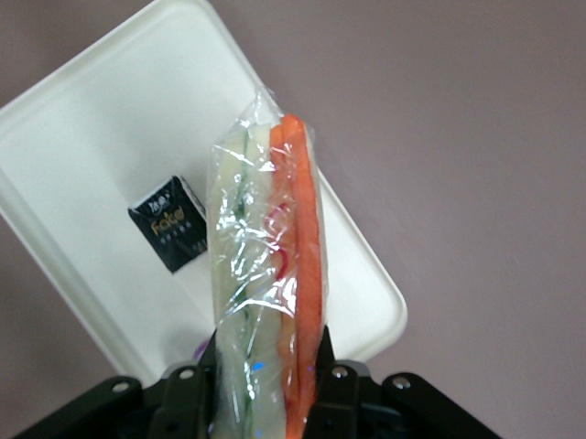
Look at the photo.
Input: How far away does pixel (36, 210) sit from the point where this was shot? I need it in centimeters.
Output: 33.0 cm
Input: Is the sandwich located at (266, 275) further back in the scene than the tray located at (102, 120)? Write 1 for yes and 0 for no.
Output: 0
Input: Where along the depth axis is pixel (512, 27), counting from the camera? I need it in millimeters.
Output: 325 mm
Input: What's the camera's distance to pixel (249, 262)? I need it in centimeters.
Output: 13.7 cm
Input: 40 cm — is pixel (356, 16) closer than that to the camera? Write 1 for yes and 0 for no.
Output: 1
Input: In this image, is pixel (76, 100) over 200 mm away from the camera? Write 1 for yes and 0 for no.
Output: 1
